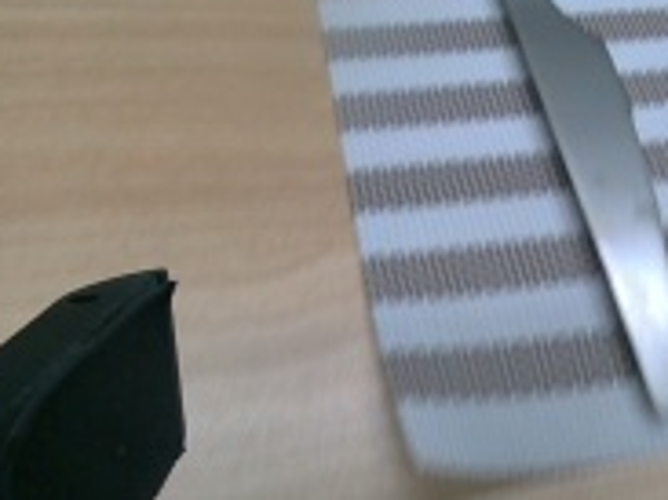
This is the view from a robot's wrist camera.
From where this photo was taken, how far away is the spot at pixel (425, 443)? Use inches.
Close to 5.1 inches.
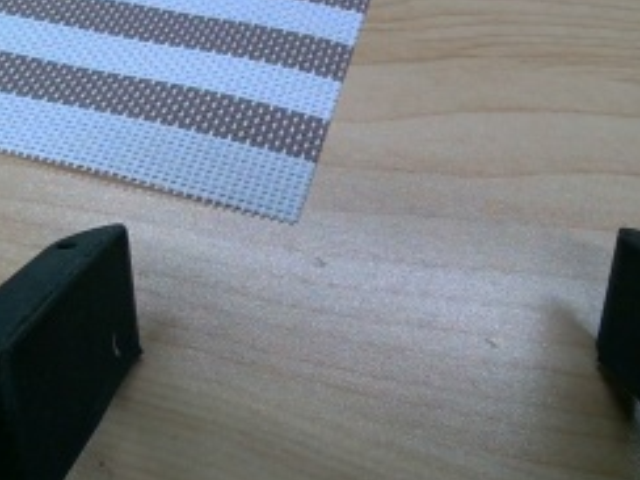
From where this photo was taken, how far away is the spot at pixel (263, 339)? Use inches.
Close to 4.0 inches.
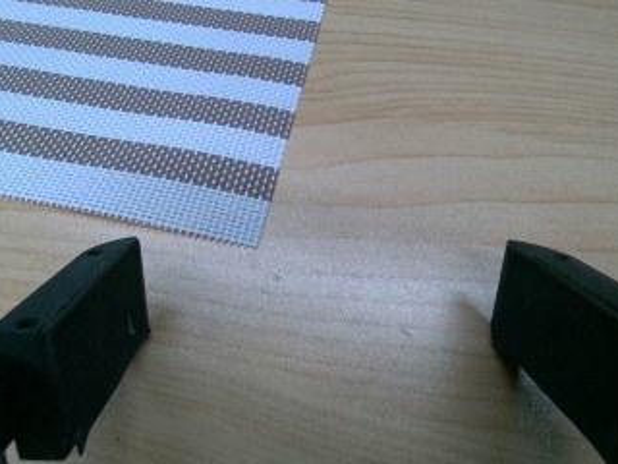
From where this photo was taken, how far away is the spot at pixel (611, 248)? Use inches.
Close to 4.6 inches.
